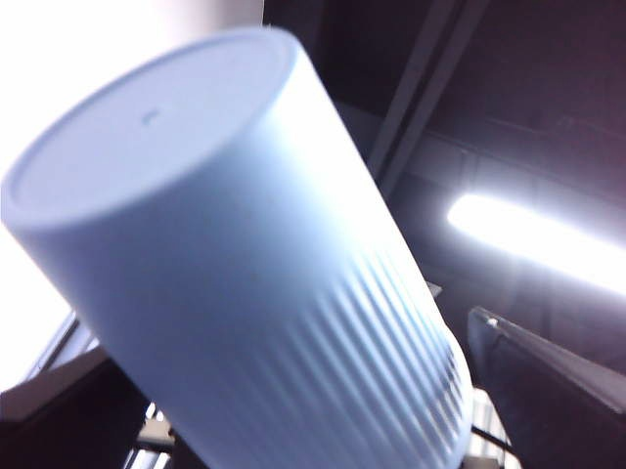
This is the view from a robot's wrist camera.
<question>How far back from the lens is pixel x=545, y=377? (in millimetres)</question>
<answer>Approximately 89 mm.</answer>
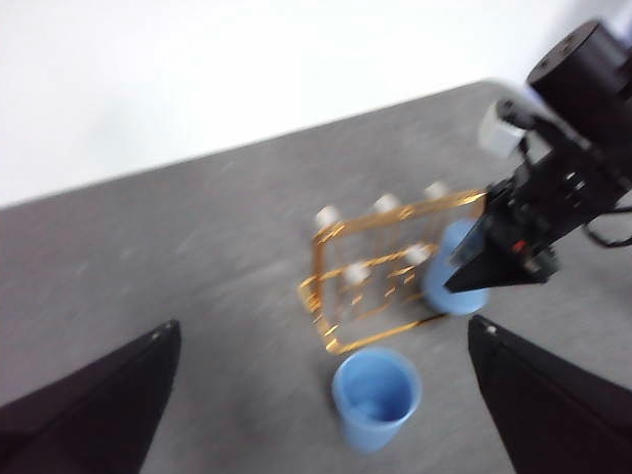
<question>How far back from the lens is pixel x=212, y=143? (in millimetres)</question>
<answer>Approximately 888 mm.</answer>
